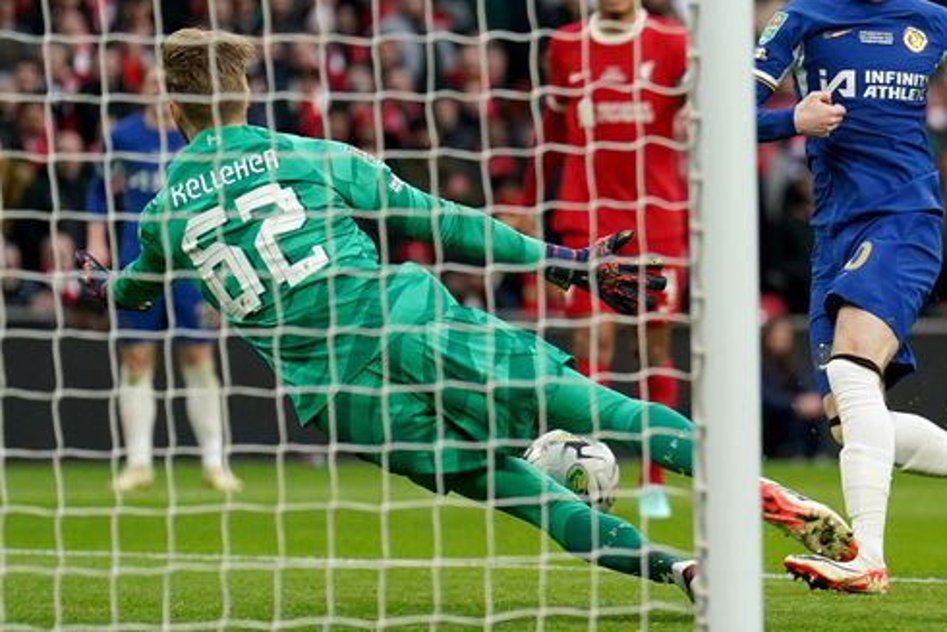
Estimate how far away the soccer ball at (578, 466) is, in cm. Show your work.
Endpoints: (530, 444), (613, 501)
Real size ≈ 29.9 cm
Size in the image = √((613 − 530)² + (501 − 444)²) = 101 px
Focal length ≈ 4720 px
Depth = focal length × real size / size in the image = 4720 × 29.9 / 101 = 1397.3 cm
